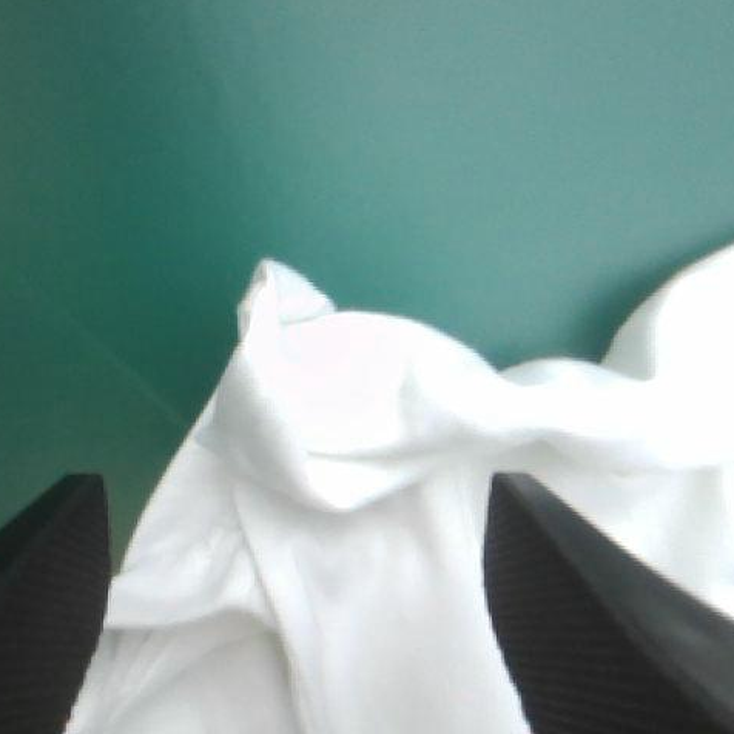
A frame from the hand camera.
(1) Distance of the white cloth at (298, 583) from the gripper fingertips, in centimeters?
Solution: 6 centimeters
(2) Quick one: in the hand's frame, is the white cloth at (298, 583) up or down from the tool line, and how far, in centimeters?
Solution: down 5 centimeters
